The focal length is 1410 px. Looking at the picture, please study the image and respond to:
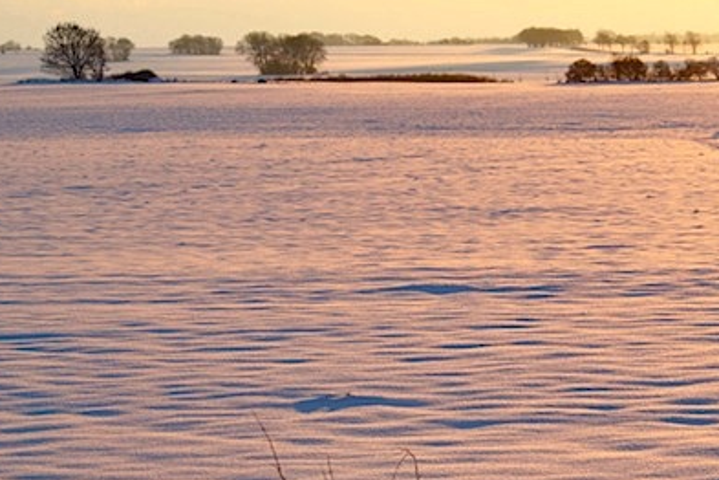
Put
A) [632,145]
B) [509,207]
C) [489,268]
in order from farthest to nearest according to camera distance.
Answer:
1. [632,145]
2. [509,207]
3. [489,268]

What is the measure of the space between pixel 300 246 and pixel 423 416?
24.3 feet

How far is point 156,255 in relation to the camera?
46.1ft

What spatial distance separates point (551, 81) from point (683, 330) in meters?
67.5

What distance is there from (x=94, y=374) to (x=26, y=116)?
38400 mm

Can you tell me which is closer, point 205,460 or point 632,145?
point 205,460

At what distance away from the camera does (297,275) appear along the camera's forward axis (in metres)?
12.6

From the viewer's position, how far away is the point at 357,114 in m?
44.8

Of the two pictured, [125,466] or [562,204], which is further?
[562,204]

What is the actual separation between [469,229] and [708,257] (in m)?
3.41

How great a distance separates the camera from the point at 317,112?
45.8m

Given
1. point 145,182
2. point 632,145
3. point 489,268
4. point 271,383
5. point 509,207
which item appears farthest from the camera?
point 632,145

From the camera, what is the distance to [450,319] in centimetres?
1020

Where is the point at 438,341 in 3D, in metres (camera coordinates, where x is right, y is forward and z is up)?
(0.53, 9.41, -0.68)

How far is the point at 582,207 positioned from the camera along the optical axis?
17.9 meters

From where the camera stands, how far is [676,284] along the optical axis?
11.5m

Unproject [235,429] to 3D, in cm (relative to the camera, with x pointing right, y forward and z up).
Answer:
(-63, 725, -97)

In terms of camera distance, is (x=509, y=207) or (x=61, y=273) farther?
(x=509, y=207)

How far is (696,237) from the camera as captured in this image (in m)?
14.6

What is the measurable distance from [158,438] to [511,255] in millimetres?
7053

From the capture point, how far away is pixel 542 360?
8.74 meters

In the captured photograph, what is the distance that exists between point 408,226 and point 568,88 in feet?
166

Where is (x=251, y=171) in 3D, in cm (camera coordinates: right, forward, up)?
(-185, 2450, 118)
